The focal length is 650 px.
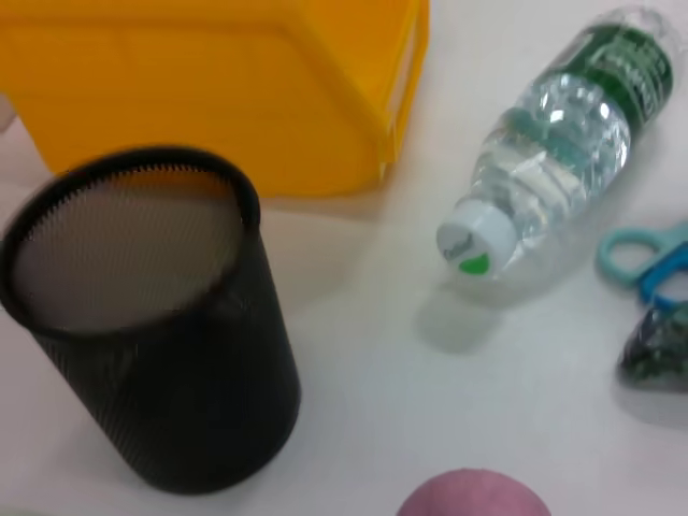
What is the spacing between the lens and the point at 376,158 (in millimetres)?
313

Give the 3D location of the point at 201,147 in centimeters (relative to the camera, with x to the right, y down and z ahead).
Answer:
(-7.0, -5.8, 33.9)

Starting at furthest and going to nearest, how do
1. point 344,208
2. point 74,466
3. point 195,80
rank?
point 344,208
point 195,80
point 74,466

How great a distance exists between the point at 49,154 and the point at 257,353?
22.3cm

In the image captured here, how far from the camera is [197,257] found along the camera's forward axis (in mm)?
224

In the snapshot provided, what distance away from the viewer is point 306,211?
1.157 ft

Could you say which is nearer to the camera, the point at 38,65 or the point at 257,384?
the point at 257,384

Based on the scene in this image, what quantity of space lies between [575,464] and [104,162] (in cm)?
20.3

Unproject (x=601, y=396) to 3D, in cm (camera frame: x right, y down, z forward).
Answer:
(10.6, 5.4, 26.4)

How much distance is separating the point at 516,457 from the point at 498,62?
271mm

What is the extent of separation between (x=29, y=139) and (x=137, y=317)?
0.882 ft

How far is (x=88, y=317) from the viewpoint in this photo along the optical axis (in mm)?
210

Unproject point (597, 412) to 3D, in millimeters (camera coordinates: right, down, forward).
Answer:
(102, 60, 260)

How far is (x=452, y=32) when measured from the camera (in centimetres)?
45.7

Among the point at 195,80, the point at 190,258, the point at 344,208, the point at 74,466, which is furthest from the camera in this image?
the point at 344,208

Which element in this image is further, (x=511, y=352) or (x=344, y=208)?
(x=344, y=208)

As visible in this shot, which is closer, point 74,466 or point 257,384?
point 257,384

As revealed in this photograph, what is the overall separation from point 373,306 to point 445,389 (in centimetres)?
5.4

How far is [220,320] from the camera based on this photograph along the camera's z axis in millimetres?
195

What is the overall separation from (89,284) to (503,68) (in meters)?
0.308

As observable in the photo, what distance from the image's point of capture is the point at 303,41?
0.270m

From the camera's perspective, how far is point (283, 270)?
0.326 meters

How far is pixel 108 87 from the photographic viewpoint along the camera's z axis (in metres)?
0.321
